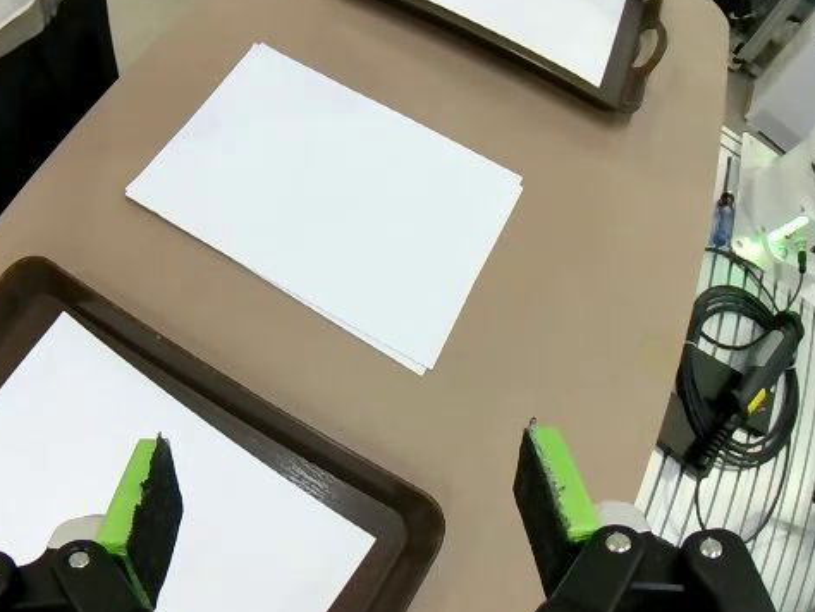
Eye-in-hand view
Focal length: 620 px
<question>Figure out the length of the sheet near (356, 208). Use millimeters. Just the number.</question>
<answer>294</answer>
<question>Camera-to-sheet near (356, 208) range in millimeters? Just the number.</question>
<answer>535</answer>
